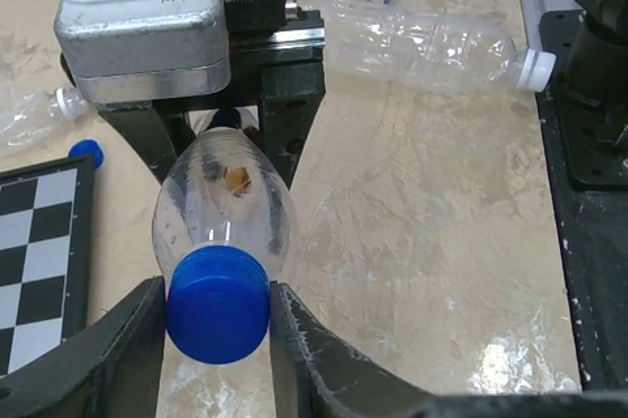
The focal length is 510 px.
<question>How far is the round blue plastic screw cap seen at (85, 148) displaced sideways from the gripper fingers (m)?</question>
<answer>My estimate is 0.135 meters to the left.</answer>
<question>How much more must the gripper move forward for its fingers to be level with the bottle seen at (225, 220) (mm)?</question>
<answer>28 millimeters or so.</answer>
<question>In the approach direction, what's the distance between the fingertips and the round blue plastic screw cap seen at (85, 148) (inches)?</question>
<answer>Around 10.8 inches forward.</answer>
